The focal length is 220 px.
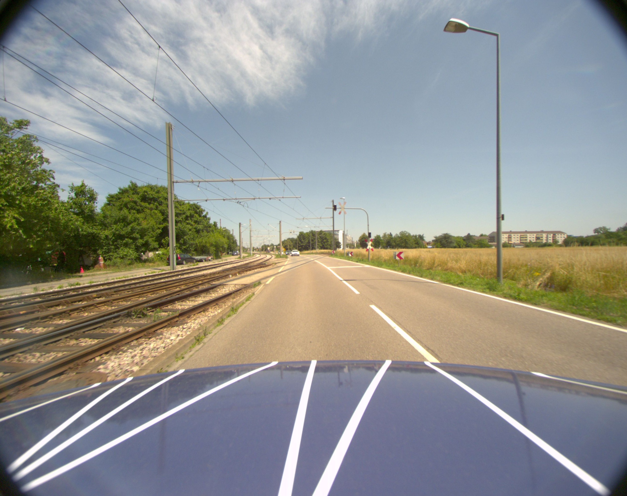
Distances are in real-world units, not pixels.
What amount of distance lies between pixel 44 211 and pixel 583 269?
85.5 feet

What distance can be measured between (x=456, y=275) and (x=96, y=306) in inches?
544

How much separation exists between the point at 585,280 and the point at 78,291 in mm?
18132

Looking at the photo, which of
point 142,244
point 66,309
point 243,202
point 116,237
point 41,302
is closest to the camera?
point 66,309

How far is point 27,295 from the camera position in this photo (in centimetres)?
907

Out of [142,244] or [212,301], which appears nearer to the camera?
[212,301]

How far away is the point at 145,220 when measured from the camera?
100ft

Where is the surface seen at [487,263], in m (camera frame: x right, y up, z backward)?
(8.44, -0.61, -10.77)

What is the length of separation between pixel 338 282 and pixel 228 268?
13.8 metres

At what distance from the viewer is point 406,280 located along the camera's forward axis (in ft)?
33.1

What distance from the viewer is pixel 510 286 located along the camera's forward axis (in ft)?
24.1

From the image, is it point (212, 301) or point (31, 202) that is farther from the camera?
point (31, 202)

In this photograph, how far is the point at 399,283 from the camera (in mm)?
9548

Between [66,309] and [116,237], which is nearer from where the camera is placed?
[66,309]

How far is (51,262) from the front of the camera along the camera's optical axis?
15631 mm

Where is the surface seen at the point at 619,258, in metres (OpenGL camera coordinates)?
(8.86, -0.22, -6.40)

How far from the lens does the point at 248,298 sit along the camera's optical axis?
23.7 feet

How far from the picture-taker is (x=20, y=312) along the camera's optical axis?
6.52m

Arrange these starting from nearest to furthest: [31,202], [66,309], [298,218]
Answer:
[66,309] < [31,202] < [298,218]

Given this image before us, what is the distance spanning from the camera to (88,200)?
21381 millimetres

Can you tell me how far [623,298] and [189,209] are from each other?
147 feet

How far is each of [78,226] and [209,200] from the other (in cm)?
966

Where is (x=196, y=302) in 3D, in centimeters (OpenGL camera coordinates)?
(-422, -186, -785)
